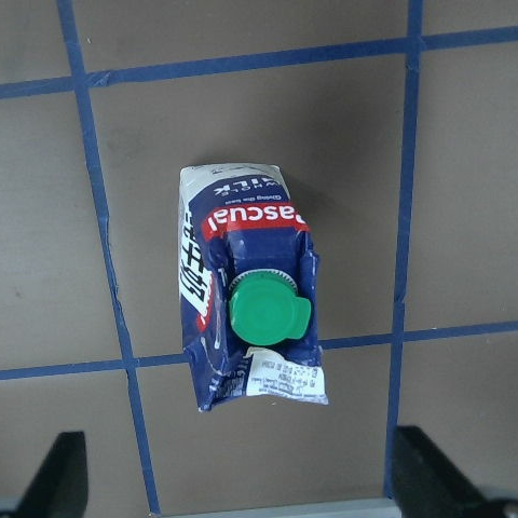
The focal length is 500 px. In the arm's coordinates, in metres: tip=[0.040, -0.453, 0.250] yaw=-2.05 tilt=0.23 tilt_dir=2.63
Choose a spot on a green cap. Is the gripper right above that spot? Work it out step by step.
Green cap: at (269, 313)
Spot straight below the gripper: (227, 349)
Error right in the image ~ 0.018 m
Error up in the image ~ 0.016 m
Image right, in the arm's axes = (cos(yaw), sin(yaw)) = (cos(-2.05), sin(-2.05)) = (-0.461, -0.887)
Image up, in the arm's axes = (-sin(yaw), cos(yaw)) = (0.887, -0.461)
Move = error right * image right + error up * image up = 0.018 * (-0.461, -0.887) + 0.016 * (0.887, -0.461) = (0.006, -0.023) m
Target = tip + move = (0.040, -0.453) + (0.006, -0.023) = (0.046, -0.476) m
Distance to move = sqrt(0.006**2 + (-0.023)**2) = 0.024 m
Lined up (within 0.02 m)? 0.024 >= 0.02, so no
